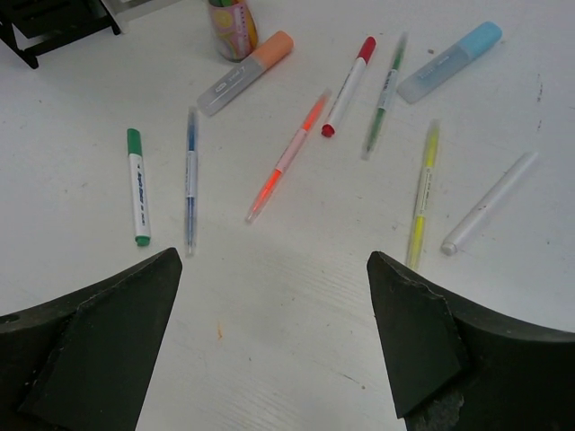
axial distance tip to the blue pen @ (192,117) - 9 inches
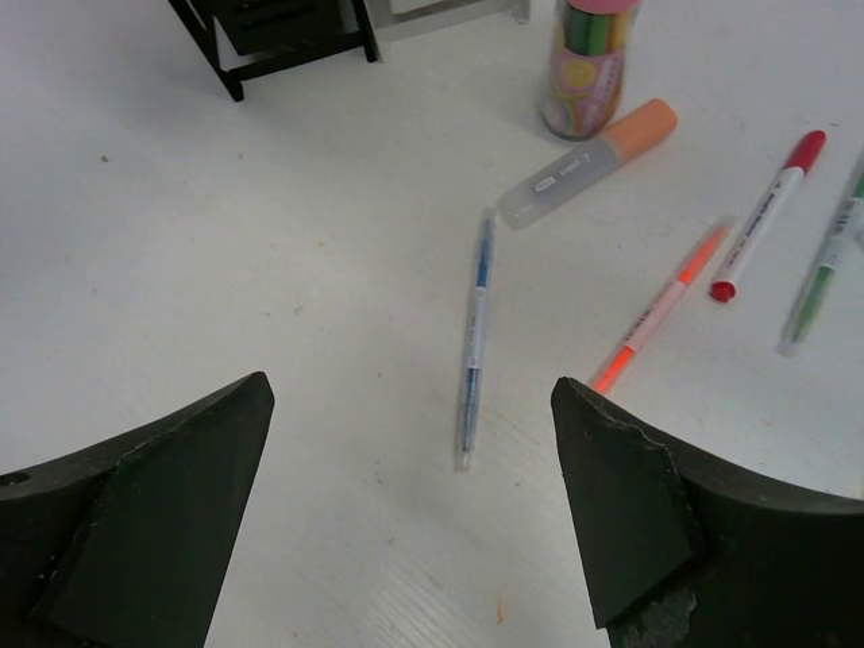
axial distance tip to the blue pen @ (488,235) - 6 inches
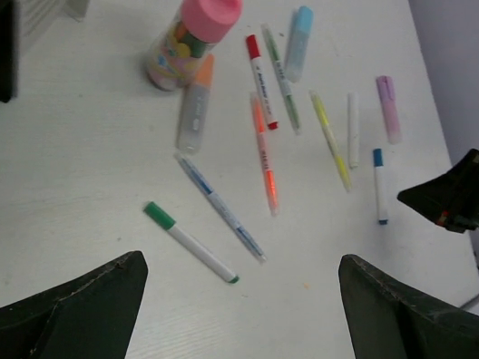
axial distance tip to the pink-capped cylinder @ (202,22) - 9 inches
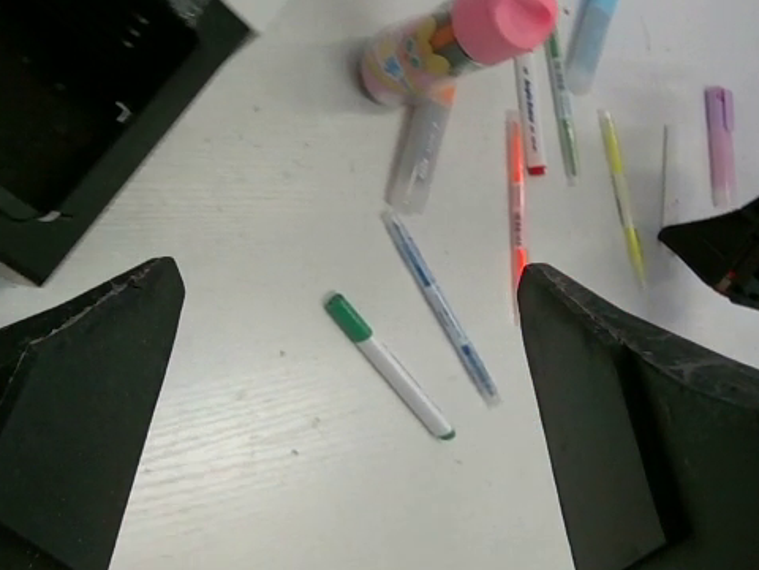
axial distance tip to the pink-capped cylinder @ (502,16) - 7 inches
